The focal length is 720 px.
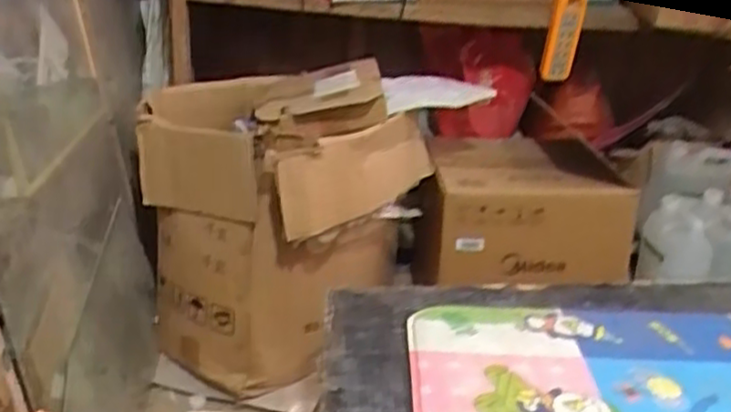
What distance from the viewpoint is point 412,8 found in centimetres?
162.2

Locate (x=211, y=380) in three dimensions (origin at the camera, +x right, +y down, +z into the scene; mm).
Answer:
(-262, 298, 1236)

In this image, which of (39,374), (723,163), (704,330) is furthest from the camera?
(723,163)

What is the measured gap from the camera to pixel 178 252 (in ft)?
3.99

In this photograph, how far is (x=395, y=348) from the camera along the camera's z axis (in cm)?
89.7

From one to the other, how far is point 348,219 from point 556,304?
35.0cm

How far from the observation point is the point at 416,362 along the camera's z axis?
867 mm

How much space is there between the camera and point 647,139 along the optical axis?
1.73 metres

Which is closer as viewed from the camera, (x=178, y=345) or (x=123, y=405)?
(x=123, y=405)

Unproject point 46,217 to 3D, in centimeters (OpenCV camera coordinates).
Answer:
(-48.1, 1.7, 108.9)

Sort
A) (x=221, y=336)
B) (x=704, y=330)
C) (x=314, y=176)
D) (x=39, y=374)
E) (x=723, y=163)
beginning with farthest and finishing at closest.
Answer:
1. (x=723, y=163)
2. (x=221, y=336)
3. (x=314, y=176)
4. (x=704, y=330)
5. (x=39, y=374)

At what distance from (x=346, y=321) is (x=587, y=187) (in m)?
0.57

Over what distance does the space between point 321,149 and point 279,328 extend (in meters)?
0.31

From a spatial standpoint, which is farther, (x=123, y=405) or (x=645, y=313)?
(x=123, y=405)

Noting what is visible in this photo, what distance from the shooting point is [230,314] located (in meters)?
1.17

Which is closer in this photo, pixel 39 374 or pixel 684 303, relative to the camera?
pixel 39 374

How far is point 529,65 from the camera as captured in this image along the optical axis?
1.83 m

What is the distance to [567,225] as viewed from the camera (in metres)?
1.30

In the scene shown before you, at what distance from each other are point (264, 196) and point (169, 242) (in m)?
0.21

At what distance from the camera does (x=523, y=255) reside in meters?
1.33

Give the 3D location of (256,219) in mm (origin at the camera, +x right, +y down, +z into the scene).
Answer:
(-173, 21, 1150)

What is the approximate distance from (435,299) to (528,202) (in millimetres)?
370

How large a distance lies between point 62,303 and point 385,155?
21.86 inches
